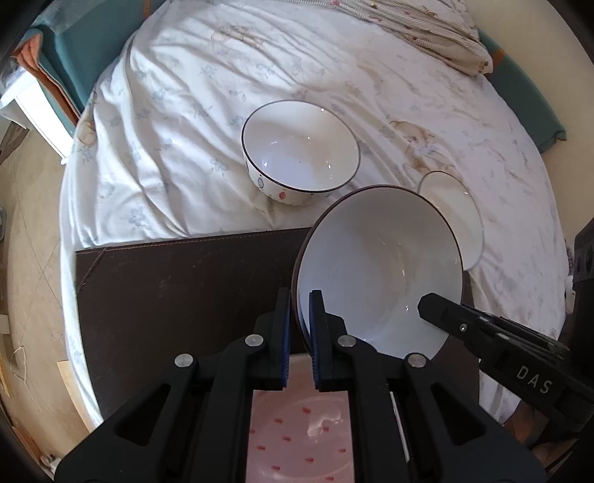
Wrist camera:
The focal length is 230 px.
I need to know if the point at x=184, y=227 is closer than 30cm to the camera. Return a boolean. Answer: True
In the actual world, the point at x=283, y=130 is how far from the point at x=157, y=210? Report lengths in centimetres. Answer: About 15.9cm.
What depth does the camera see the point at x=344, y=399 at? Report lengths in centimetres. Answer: About 16.5cm.
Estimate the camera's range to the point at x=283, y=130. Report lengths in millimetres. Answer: About 234mm.
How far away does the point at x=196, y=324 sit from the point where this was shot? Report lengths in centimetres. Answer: About 17.8cm.
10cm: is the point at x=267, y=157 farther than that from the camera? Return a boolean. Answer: True
